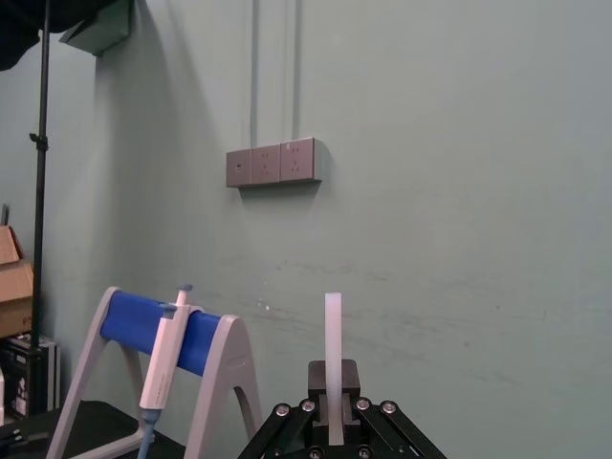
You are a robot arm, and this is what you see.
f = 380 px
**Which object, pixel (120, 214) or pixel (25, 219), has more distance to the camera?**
pixel (25, 219)

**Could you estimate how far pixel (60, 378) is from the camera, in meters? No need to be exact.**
1.5 metres

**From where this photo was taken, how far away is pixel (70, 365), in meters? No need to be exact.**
1.5 metres

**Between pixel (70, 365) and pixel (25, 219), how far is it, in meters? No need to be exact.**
0.8 metres

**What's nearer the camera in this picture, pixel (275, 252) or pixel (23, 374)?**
pixel (275, 252)

